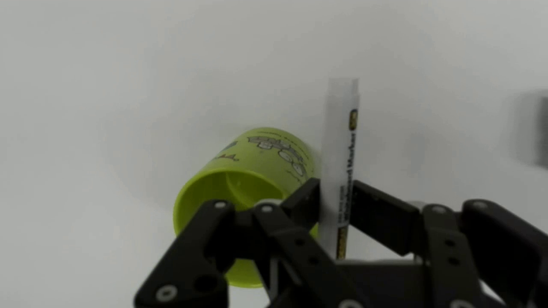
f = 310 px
Which of the two, the spot at (x=436, y=87) or the spot at (x=399, y=271), is further from the camera?

The spot at (x=436, y=87) lies farther out.

depth of the mug
Write "missing" for anything that's not in the picture.

The camera is 202 millimetres from the mug.

